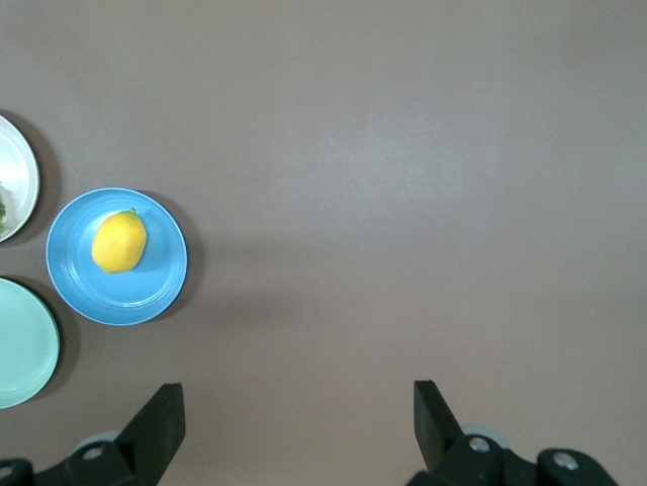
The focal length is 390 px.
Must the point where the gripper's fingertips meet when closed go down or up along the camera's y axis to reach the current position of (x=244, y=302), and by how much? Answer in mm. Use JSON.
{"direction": "down", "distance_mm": 27}

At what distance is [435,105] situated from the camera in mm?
568

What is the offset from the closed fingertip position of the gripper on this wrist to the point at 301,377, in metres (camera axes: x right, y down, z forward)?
(-0.027, 0.145, 0.441)

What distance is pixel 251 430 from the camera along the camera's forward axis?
61.2 cm

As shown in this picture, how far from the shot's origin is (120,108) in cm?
55.8

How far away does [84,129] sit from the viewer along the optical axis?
560 mm

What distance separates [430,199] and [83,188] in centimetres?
51.1

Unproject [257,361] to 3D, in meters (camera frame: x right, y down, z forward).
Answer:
(-0.106, 0.180, 0.601)

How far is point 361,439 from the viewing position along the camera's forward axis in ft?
2.029

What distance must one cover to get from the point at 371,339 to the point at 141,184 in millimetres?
414

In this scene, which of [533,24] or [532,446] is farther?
[532,446]

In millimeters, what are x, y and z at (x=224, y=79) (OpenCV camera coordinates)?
(-145, -236, 557)

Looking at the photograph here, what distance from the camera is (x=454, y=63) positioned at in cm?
56.2

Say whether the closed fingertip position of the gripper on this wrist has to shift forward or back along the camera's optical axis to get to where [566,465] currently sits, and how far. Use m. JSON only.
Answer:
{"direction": "back", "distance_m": 0.071}

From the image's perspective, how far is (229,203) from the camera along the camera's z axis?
57.6 cm

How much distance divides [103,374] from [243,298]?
0.248 m

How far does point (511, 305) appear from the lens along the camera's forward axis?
602mm

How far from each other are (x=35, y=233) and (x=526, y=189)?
0.732 metres

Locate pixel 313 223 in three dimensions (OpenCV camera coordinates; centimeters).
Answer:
(-1.8, -3.2, 58.2)

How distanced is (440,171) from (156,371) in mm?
526

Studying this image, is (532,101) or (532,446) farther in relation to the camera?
(532,446)

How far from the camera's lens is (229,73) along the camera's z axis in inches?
21.91

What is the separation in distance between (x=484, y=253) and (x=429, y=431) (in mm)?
512

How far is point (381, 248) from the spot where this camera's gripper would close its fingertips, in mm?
438
